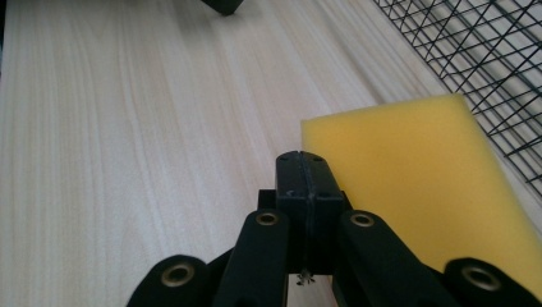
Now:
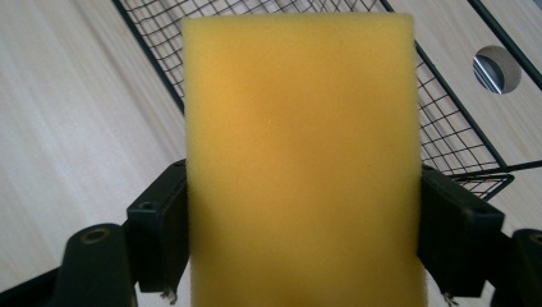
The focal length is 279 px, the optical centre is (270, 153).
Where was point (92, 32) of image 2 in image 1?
[363, 81]
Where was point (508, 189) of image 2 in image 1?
out of view
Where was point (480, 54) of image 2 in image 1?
out of view
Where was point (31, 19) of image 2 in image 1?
[280, 59]
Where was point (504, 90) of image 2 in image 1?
out of view
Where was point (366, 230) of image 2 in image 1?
out of view
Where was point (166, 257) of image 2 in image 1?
on the gripper
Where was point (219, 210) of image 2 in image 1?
out of view
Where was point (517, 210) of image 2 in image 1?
out of view
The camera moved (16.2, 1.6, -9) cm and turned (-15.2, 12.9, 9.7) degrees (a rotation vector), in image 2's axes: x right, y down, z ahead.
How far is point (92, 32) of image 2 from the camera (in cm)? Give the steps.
Same point in image 1: (363, 81)
Lens distortion: small
Without the rotation = (363, 81) rotated by (15.2, -12.9, -9.7) degrees = (283, -11)
Disparity in x = 283 - 92 = 191 px
Pixels from centre = 283 - 270 = 13 px
Depth = (focal length * move right - pixels from centre * move ahead) / disparity = (279 * 16.2 - 13 * (-9)) / 191 = (4519.8 - (-117)) / 191 = 4636.8 / 191 = 24.3 cm
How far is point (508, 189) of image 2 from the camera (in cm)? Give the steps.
Same point in image 1: out of view, so can't triangulate
Depth by eye: about 24.9 cm
